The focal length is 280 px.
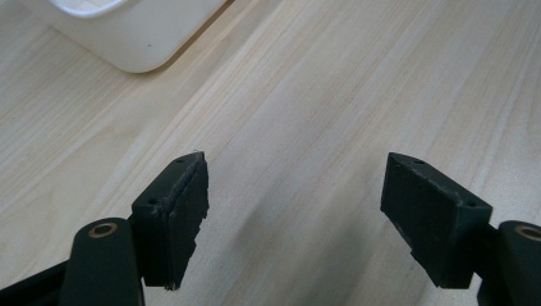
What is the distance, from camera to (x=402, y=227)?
8.8 centimetres

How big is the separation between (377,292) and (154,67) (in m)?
0.162

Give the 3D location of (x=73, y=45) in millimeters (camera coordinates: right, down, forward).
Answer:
(-138, -76, 194)

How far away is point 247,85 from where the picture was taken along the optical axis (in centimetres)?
15.9

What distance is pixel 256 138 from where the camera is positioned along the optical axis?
14.4cm

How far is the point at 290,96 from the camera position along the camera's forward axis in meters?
0.151

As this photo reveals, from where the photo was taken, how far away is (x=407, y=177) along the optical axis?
0.085 meters

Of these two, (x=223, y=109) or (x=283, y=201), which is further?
(x=223, y=109)

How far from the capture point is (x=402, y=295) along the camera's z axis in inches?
4.25

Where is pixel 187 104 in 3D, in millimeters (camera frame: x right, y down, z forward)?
(-48, -28, 159)

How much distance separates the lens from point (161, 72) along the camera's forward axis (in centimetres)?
17.2

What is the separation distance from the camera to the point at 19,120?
6.83 inches

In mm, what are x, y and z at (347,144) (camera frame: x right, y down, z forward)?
(38, -4, 136)

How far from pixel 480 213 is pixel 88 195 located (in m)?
0.167

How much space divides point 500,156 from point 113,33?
191 mm

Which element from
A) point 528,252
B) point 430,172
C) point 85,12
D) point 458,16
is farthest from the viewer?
point 458,16

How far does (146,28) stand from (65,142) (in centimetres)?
8.3

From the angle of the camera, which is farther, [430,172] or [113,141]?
[113,141]

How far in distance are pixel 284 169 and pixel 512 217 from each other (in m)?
0.097

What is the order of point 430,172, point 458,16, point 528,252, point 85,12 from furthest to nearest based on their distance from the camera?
point 458,16, point 85,12, point 430,172, point 528,252

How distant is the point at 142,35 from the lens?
0.142 meters

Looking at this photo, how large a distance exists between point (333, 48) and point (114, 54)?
122 millimetres
